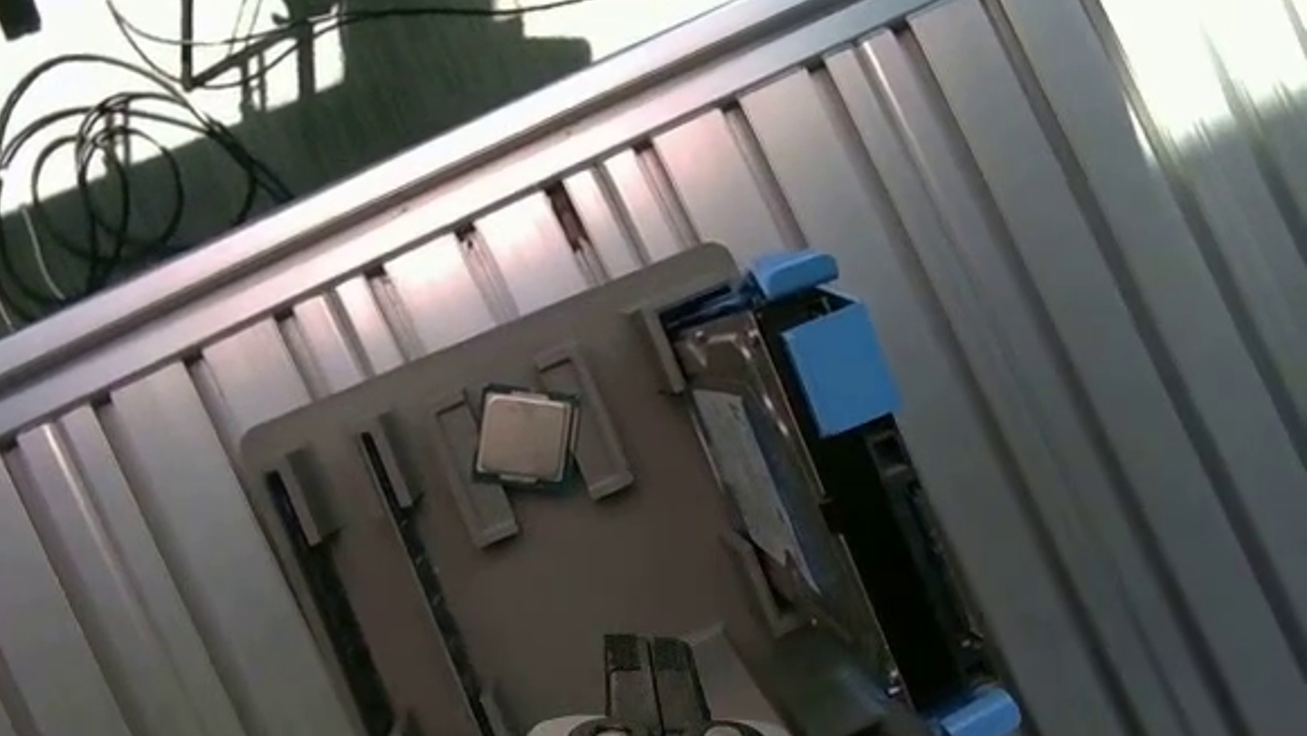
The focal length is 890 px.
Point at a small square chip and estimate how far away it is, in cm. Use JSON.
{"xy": [529, 426], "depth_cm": 33.8}
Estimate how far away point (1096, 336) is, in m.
0.369
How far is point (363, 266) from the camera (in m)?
0.358
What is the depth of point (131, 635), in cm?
34.8
